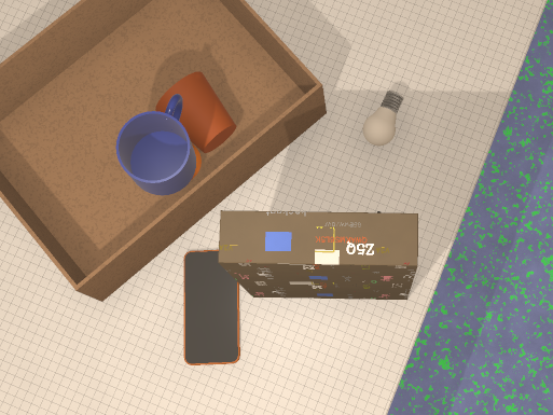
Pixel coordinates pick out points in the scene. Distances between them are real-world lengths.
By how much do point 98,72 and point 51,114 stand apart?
8.9 centimetres

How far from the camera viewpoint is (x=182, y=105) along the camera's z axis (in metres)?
1.255

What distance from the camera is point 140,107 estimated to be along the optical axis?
54.11 inches

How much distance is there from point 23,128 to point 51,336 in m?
0.295

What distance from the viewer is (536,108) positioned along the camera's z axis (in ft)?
6.435

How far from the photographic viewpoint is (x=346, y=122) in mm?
1345

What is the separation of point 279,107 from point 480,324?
0.756 meters

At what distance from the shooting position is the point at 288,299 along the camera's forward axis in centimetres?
130.1

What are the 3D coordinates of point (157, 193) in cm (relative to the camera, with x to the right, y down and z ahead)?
(-15.3, -1.8, 126.5)

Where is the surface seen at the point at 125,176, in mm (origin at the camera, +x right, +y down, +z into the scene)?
(-208, -43, 1355)

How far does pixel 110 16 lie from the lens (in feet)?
4.474

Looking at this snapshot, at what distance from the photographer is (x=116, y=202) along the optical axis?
4.424 feet

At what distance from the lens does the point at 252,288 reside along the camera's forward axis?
1.210 m

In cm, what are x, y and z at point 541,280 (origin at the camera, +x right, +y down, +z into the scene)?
(52.5, 14.6, 188.8)

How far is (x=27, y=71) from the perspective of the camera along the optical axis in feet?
4.368
